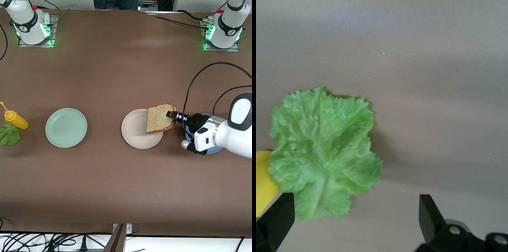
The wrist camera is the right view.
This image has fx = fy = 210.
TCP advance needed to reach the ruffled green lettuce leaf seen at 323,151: 4.6 cm
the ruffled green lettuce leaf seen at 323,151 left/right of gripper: left
